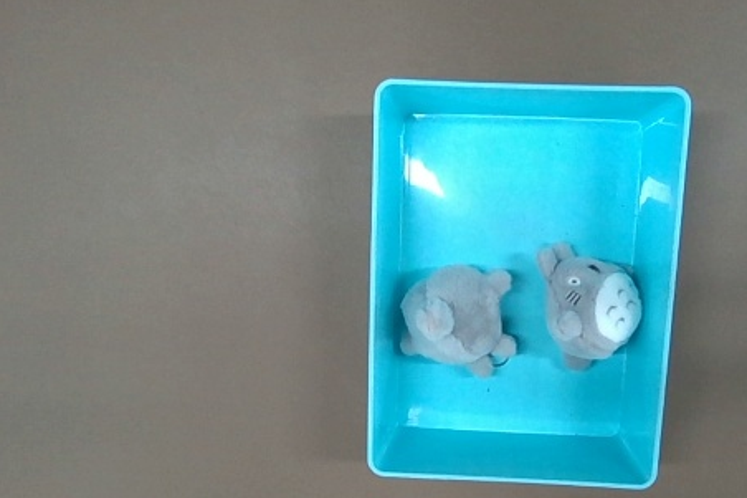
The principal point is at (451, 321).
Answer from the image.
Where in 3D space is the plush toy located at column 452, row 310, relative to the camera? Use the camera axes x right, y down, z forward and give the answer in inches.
(0.0, -0.4, 21.8)
